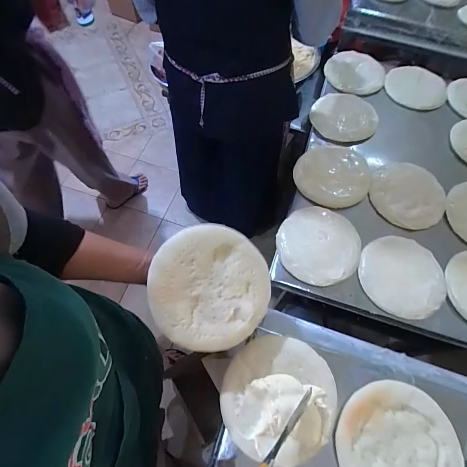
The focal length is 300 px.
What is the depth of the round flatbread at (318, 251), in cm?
73.5
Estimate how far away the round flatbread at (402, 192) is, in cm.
80.2
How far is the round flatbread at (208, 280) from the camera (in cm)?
49.4
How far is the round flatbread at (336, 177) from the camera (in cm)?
83.2
